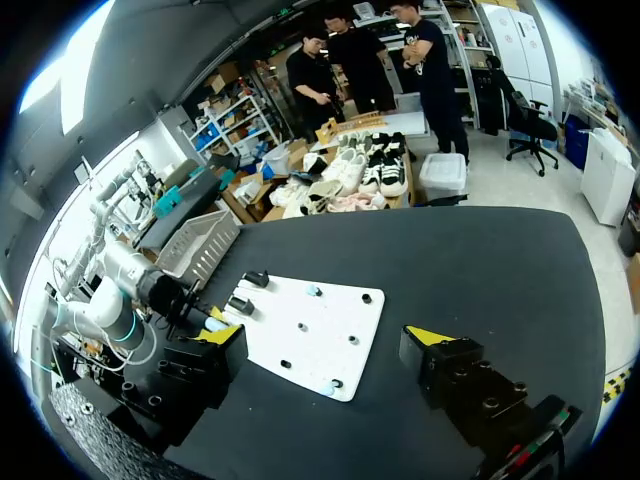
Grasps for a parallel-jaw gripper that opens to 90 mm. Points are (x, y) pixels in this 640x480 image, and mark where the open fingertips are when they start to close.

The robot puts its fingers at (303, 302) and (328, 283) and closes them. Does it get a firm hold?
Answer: Yes

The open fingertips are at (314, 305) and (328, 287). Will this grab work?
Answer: No

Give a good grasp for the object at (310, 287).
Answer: [[309, 302], [322, 284]]

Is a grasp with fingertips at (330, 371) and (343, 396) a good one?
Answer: Yes

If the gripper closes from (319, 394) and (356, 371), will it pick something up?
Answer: No

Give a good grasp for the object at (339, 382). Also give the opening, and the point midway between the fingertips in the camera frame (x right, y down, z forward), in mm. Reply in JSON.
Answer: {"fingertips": [[336, 395], [338, 371]], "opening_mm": 32, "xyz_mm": [16, 159, 218]}

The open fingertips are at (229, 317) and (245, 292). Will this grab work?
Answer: Yes

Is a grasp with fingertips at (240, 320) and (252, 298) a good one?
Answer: Yes

